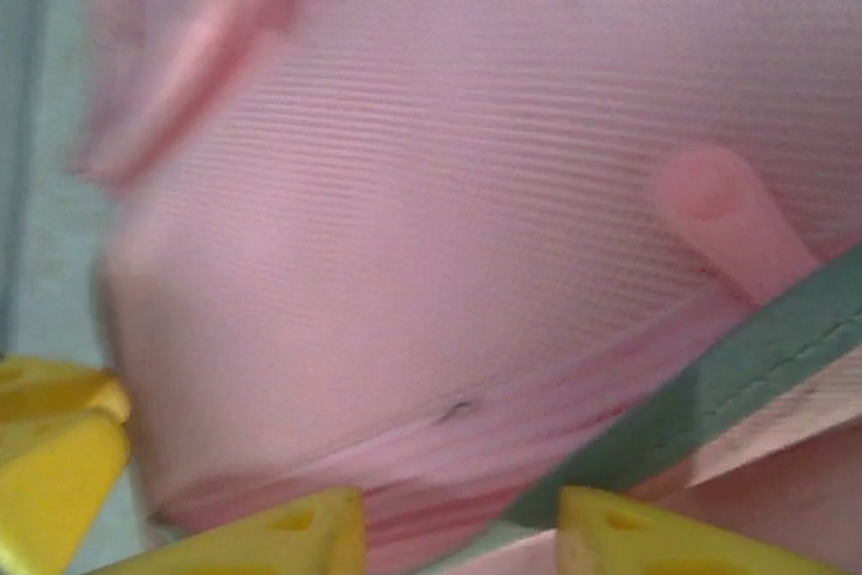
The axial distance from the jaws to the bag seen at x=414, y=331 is 54mm.
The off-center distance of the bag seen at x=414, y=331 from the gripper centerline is 10mm left.
